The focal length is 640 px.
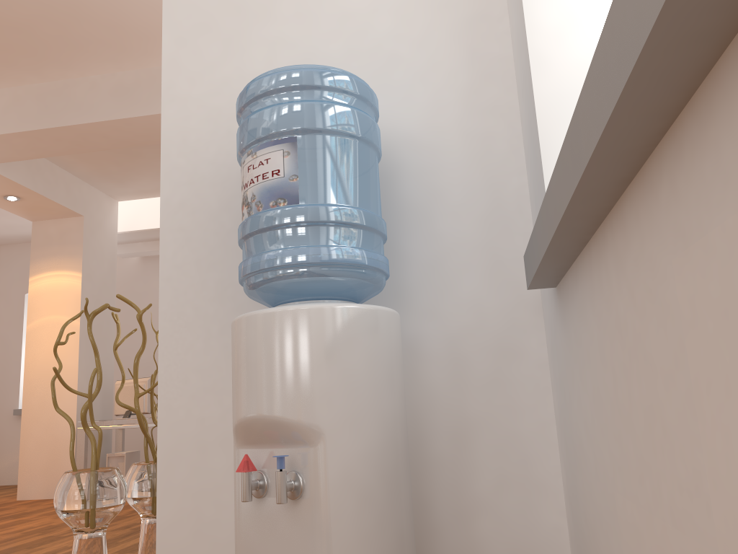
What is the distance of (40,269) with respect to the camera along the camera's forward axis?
7.06 meters

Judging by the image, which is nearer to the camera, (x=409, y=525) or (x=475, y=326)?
(x=409, y=525)

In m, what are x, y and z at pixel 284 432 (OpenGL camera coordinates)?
(-0.18, -0.33, -1.35)

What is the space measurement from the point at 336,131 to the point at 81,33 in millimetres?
3832

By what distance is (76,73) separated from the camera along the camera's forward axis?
5.01m

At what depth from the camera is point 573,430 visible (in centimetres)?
141

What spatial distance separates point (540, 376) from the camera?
5.64 feet

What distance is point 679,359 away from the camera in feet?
2.20

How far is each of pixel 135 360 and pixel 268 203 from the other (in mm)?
979

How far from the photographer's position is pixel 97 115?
497cm

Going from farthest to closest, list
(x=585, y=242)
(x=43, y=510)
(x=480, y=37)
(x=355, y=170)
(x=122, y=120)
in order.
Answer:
(x=43, y=510) > (x=122, y=120) > (x=480, y=37) > (x=355, y=170) > (x=585, y=242)

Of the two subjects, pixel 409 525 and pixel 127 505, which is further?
pixel 127 505

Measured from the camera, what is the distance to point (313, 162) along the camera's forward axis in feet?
4.87

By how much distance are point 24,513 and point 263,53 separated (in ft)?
16.7

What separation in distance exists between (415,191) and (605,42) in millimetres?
1284

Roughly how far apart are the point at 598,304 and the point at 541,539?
2.86 feet

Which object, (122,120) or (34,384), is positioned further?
(34,384)

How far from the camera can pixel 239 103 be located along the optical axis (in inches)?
63.2

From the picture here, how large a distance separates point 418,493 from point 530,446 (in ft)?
1.06

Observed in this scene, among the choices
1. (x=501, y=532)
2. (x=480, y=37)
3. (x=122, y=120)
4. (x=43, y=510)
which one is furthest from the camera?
(x=43, y=510)

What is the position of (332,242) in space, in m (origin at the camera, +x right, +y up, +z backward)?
(-0.08, 0.08, -1.45)

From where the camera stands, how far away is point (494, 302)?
178 centimetres

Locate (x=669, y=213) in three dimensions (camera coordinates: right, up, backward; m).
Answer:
(0.31, 0.07, -0.66)
